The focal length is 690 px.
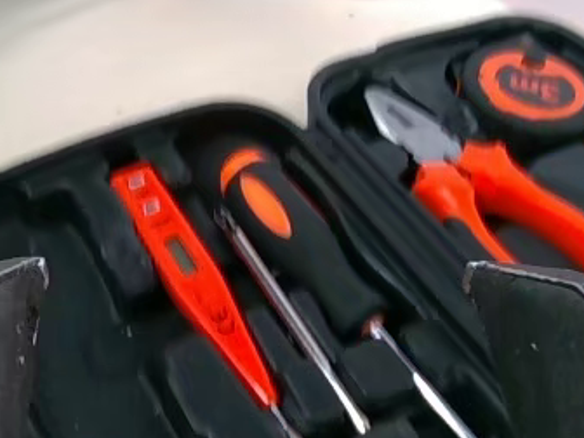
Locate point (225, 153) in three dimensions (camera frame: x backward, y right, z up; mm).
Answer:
(-272, -26, 26)

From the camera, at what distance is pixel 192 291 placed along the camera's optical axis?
0.22m

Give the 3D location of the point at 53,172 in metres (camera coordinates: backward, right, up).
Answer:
(-0.246, -0.087, 0.017)

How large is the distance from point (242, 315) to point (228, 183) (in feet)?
0.18

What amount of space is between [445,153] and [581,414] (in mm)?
202

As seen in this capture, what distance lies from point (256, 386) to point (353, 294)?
0.150 feet

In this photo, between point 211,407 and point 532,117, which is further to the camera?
point 532,117

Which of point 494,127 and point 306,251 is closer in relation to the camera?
point 306,251

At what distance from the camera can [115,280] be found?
226mm

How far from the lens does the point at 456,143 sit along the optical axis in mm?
277

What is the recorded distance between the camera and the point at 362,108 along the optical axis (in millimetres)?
297

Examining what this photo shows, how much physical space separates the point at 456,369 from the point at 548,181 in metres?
0.09

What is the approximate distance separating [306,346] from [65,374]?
77mm

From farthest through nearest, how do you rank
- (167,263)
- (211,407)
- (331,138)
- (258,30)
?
(258,30), (331,138), (167,263), (211,407)

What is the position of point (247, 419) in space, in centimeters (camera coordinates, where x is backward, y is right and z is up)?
(-19.1, -1.2, -5.6)

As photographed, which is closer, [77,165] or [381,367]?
[381,367]

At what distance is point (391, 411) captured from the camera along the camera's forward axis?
203mm

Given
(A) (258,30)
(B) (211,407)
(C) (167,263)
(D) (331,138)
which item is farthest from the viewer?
(A) (258,30)

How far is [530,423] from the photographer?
90mm

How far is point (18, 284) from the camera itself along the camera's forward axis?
8.8cm

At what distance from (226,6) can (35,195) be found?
17.8cm

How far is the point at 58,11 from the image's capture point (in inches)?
14.13

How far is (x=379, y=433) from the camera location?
0.620ft
